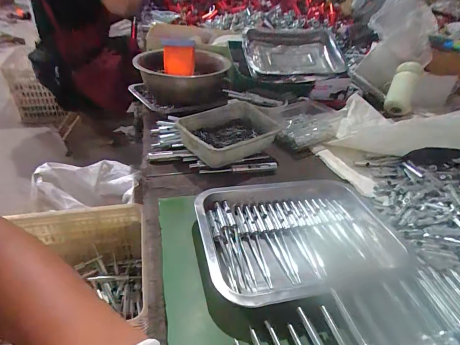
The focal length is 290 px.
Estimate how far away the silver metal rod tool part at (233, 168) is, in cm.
53.7
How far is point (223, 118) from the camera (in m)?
0.548
